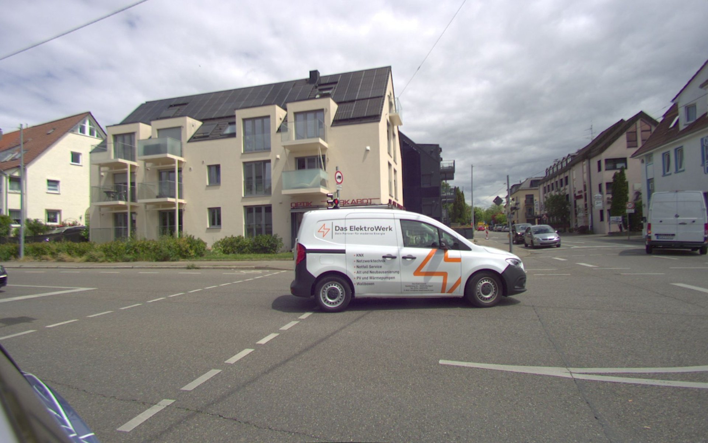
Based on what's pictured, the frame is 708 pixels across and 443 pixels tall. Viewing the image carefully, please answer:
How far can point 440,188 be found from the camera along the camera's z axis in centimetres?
3763

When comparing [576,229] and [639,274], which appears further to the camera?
[576,229]

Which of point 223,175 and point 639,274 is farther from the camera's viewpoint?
point 223,175

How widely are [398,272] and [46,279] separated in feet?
44.7

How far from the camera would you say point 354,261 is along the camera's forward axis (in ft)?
20.9

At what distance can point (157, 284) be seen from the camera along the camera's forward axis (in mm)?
10972

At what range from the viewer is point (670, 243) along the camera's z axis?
14314 millimetres

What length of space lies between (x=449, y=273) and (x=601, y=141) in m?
49.3

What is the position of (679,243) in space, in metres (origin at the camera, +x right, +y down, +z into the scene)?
(12.68, 0.86, 14.12)

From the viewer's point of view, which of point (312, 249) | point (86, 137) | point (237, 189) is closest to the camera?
point (312, 249)

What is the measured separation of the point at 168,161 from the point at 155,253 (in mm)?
7685

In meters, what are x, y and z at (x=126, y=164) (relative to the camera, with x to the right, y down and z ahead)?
(-15.05, -3.65, 24.95)

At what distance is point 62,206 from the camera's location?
35.9 m

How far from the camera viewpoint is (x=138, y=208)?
25.5 metres

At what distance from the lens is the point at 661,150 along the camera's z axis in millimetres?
29069

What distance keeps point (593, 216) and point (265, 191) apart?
1759 inches

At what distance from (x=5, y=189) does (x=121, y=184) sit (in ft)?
49.1

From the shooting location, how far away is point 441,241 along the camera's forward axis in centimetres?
640

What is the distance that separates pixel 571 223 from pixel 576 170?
8.57m

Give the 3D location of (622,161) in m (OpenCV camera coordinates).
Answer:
(33.14, -6.92, 44.54)

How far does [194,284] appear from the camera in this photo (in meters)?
10.8

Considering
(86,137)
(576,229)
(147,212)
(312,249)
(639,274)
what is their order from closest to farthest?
(312,249)
(639,274)
(147,212)
(86,137)
(576,229)
